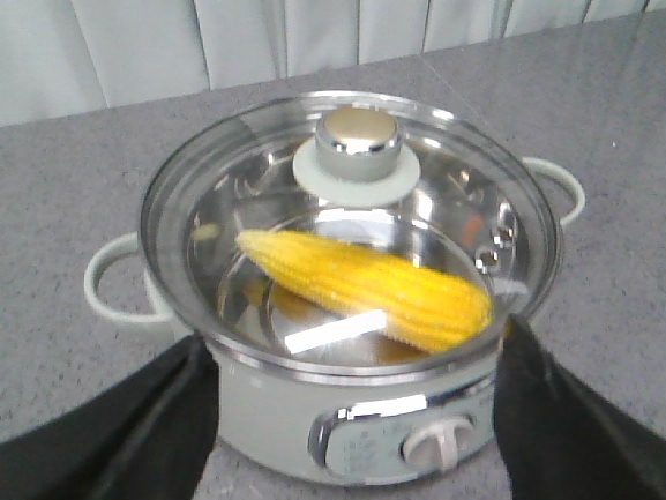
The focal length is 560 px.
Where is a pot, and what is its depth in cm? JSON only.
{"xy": [381, 172], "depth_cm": 29.1}
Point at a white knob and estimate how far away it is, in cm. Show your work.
Position in the image: (434, 447)
Edges: (405, 460), (473, 433)
Apparent size = √((473 - 405)² + (460 - 433)²) = 73 px
Physical size ≈ 3.7 cm
Distance from the camera = focal length · physical size / apparent size = 560 · 3.7 / 73 = 28.4 cm
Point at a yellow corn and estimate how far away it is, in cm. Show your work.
Position in the image: (434, 311)
Edges: (351, 314), (372, 251)
Apparent size = √((372 - 351)² + (314 - 251)²) = 66 px
Physical size ≈ 4.3 cm
Distance from the camera = focal length · physical size / apparent size = 560 · 4.3 / 66 = 36.5 cm
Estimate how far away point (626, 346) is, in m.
0.44
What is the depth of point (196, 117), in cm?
63.1
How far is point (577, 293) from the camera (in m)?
0.47
